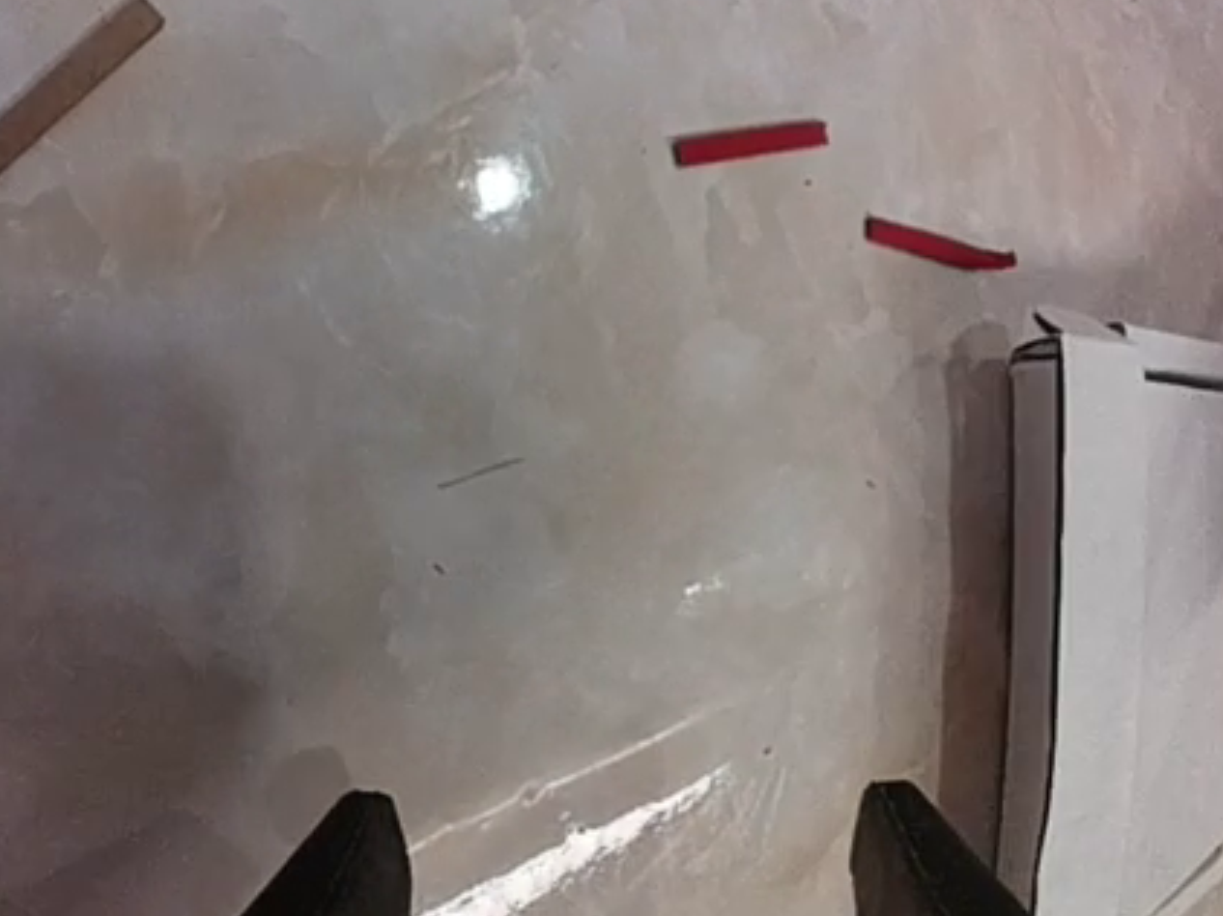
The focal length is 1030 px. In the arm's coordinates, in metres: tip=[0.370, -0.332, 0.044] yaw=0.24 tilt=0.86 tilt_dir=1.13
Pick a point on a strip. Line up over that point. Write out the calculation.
Strip: at (105, 47)
Where the gripper would land: (464, 765)
Gap right in the image ≈ -0.049 m
Gap up in the image ≈ 0.085 m
Image right, in the arm's axes = (cos(yaw), sin(yaw)) = (cos(0.24), sin(0.24)) = (0.971, 0.238)
Image up, in the arm's axes = (-sin(yaw), cos(yaw)) = (-0.238, 0.971)
Move = gap right * image right + gap up * image up = -0.049 * (0.971, 0.238) + 0.085 * (-0.238, 0.971) = (-0.068, 0.071) m
Goal = tip + move = (0.370, -0.332) + (-0.068, 0.071) = (0.302, -0.261) m
Length of the move = sqrt((-0.068)^2 + 0.071^2) = 0.098 m
Lined up to begin with (within 0.02 m)? 0.098 >= 0.02, so no
